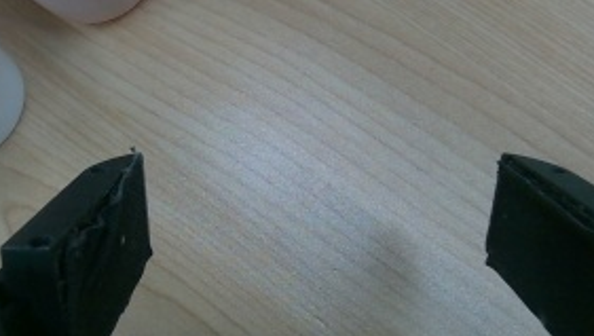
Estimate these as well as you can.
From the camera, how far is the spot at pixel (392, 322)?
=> ~0.135 meters
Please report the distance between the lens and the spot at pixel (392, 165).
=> ~0.148 meters
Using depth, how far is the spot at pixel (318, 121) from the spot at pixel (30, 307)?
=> ~0.104 meters
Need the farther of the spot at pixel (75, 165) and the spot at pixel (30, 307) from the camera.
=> the spot at pixel (75, 165)
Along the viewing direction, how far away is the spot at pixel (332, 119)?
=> ~0.151 meters
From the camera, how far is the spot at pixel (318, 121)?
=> ~0.150 meters
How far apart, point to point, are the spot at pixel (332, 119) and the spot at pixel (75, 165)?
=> ~0.084 meters
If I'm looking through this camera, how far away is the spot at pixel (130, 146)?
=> ~0.145 meters
